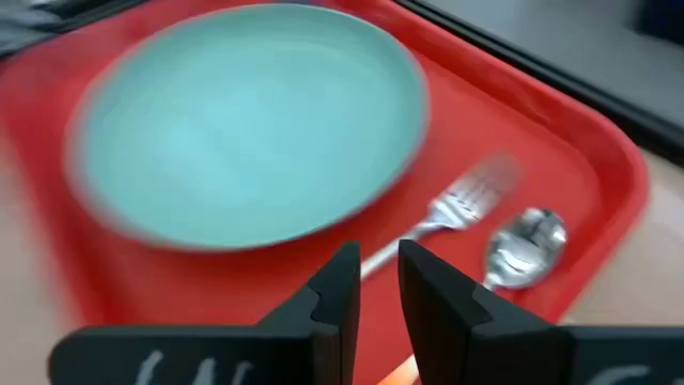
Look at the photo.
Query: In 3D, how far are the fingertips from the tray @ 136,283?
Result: It measures 6.5 inches.
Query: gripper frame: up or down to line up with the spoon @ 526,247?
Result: It's down in the gripper's frame.
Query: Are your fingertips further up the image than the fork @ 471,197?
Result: No.
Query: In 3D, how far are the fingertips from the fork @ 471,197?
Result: It measures 5.5 inches.
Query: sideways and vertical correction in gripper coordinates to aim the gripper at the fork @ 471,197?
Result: Move 2.9 inches right and 1.0 inches down.
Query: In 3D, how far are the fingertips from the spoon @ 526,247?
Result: It measures 4.9 inches.
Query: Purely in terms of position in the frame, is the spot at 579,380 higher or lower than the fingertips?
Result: In the frame, the spot at 579,380 appears lower than the fingertips.
